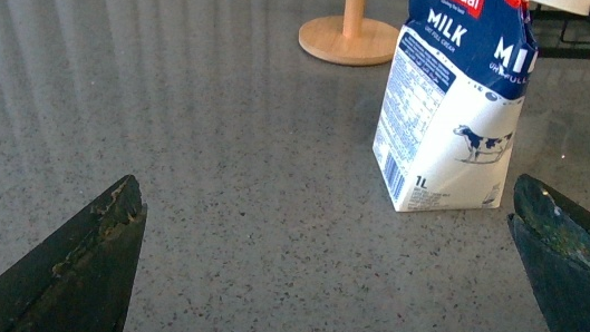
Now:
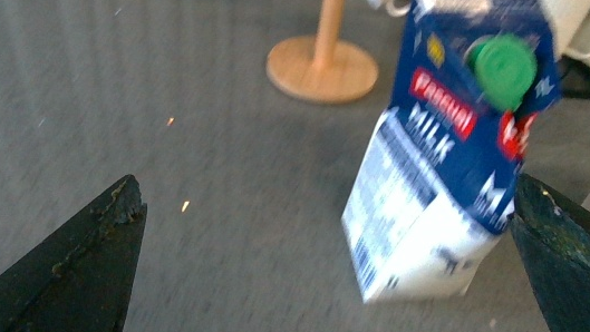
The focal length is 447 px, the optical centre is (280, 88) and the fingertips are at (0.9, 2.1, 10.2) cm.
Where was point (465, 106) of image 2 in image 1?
out of view
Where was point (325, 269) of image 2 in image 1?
[356, 186]
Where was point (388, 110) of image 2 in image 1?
[407, 25]
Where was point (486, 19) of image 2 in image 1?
out of view
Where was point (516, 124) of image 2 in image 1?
out of view
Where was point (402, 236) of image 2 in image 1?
[425, 130]
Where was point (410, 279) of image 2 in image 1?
[437, 170]
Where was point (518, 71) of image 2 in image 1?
out of view
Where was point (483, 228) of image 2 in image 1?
[499, 91]
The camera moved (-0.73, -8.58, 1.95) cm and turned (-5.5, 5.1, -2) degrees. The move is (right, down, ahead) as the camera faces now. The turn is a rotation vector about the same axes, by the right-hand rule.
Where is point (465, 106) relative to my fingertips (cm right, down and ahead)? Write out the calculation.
Match in image 1: out of view, so can't triangulate
Estimated depth ~ 22.2 cm
Right of the camera = (x - centre x) * depth / focal length = (465 - 280) * 22.2 / 447 = 9.2 cm
Down from the camera = (y - centre y) * depth / focal length = (106 - 88) * 22.2 / 447 = 0.9 cm
Offset = (right, down, depth) - fingertips = (9.2, 0.9, 22.2) - (0.9, 2.1, 10.2) = (8.3, -1.2, 12.0) cm
Would closing now pinch that exact spot? no
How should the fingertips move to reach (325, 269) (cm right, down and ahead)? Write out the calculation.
Match in image 1: (356, 186)
Lens distortion: small
Without the rotation = (356, 186) rotated by (5.5, -5.1, 2) degrees = (312, 143)
Shift in y = 143 - 269 = -126 px
Pixels from centre = 143 - 88 = 55 px
Depth = (focal length * move down - pixels from centre * move ahead) / shift = (447 * (-8.58) - 55 * 1.95) / (-126) = (-3835.26 - 107.25) / (-126) = -3942.51 / (-126) = 31.3 cm
Right of the camera = (x - centre x) * depth / focal length = (325 - 280) * 31.3 / 447 = 3.2 cm
Down from the camera = (y - centre y) * depth / focal length = (269 - 88) * 31.3 / 447 = 12.7 cm
Offset = (right, down, depth) - fingertips = (3.2, 12.7, 31.3) - (0.9, 2.1, 10.2) = (2.3, 10.6, 21.1) cm
Would closing now pinch that exact spot? no
